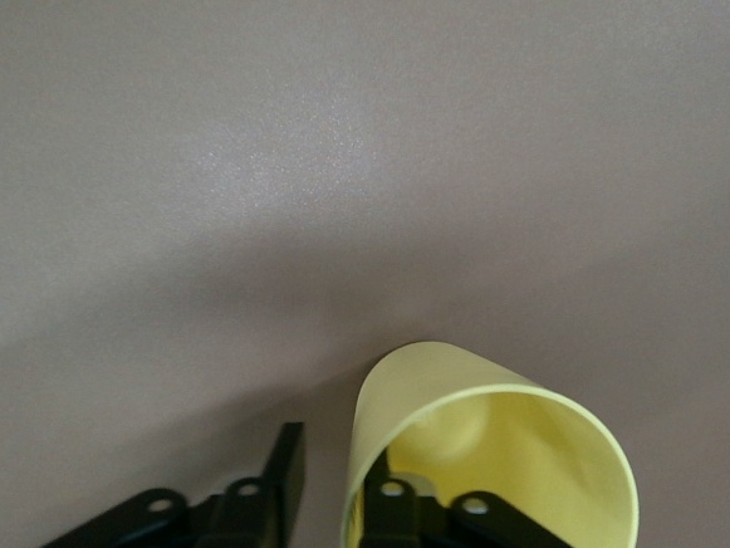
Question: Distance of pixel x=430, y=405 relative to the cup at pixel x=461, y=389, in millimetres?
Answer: 10

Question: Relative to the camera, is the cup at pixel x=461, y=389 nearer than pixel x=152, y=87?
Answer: Yes

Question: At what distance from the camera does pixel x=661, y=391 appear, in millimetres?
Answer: 222

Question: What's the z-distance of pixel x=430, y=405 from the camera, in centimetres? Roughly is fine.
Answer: 12

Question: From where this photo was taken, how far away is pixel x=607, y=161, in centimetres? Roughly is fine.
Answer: 21

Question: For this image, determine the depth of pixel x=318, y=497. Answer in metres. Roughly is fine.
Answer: 0.21

